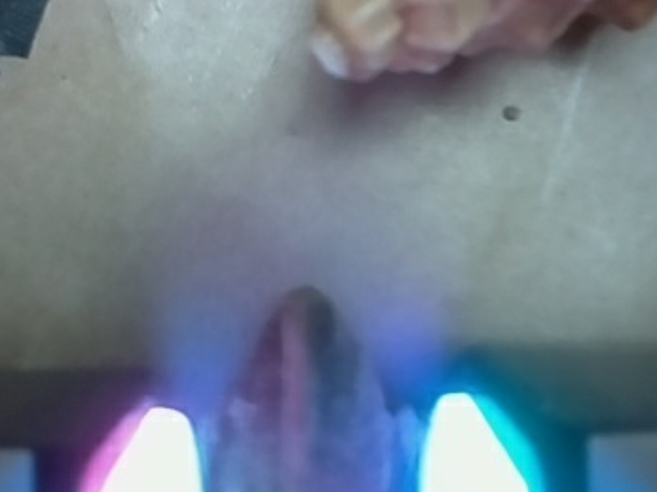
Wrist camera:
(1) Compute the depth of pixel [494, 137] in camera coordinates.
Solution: 6.2 cm
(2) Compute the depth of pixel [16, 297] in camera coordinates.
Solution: 6.1 cm
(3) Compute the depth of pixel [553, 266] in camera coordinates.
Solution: 6.4 cm
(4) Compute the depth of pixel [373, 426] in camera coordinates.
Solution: 6.5 cm
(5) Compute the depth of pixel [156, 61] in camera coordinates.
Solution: 5.9 cm
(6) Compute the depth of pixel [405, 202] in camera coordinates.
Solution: 6.2 cm
